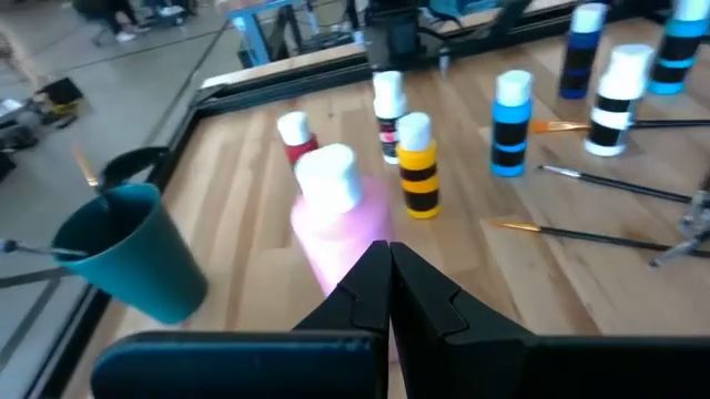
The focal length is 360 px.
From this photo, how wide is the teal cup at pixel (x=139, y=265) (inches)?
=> 2.9 in.
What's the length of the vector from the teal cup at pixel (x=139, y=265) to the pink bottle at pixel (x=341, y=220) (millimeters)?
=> 181 mm.
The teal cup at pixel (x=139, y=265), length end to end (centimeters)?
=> 11.7 cm.
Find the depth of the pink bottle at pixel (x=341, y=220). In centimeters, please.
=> 16.3 cm.
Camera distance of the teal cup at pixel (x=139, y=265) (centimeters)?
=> 25.7 cm.
